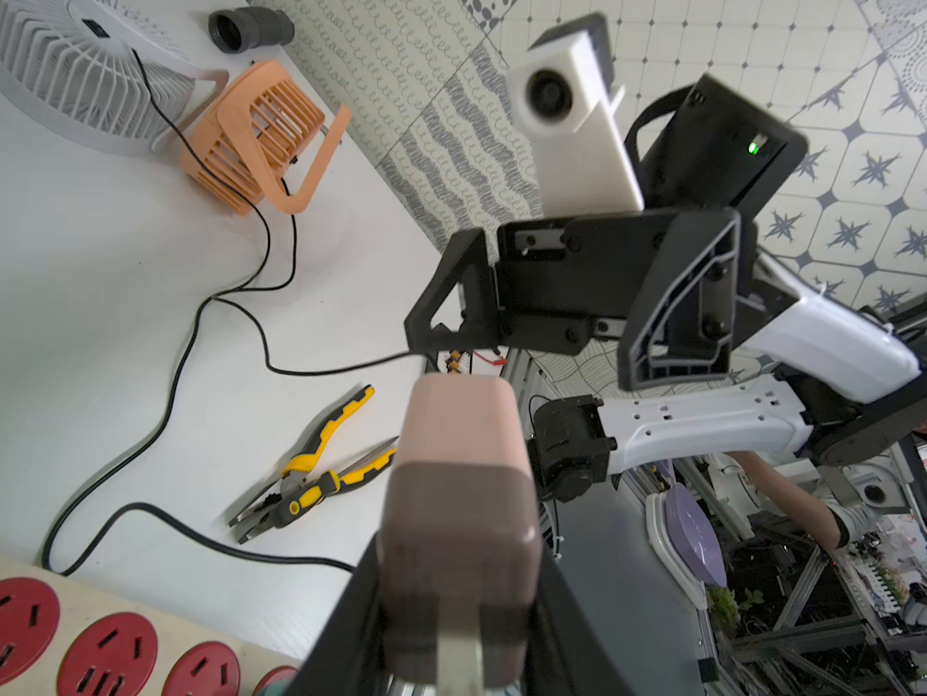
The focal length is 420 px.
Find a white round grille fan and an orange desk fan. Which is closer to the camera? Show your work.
White round grille fan: pixel (65, 33), depth ≈ 30.7 cm
Orange desk fan: pixel (259, 125), depth ≈ 35.4 cm
Compare the depths: 30.7 < 35.4
Closer: white round grille fan
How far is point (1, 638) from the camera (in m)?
0.173
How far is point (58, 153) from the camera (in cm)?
32.5
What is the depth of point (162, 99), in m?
0.350
